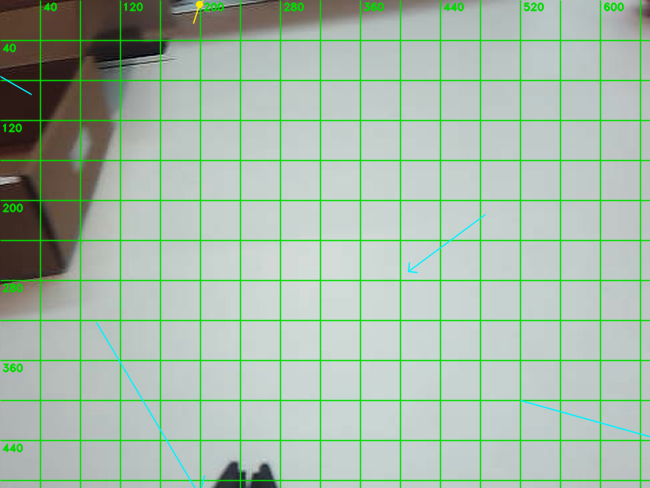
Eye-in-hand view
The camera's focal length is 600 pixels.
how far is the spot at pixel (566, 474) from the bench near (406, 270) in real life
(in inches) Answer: Approx. 4.9 inches
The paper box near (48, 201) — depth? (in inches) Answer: Approx. 12.7 inches
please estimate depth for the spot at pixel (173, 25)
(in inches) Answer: Approx. 27.2 inches
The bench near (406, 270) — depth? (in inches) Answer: Approx. 12.3 inches
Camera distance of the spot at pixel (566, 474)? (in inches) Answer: Approx. 8.5 inches
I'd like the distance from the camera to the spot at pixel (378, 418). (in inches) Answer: Approx. 9.5 inches
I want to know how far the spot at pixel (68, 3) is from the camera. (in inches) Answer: Approx. 22.9 inches
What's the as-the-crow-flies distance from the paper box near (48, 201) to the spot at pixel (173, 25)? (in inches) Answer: Approx. 17.0 inches
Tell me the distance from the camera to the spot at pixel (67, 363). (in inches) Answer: Approx. 11.1 inches
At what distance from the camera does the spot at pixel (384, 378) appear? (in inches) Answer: Approx. 10.1 inches
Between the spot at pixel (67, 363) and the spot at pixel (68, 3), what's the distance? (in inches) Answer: Approx. 17.1 inches
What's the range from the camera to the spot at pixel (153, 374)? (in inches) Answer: Approx. 10.7 inches
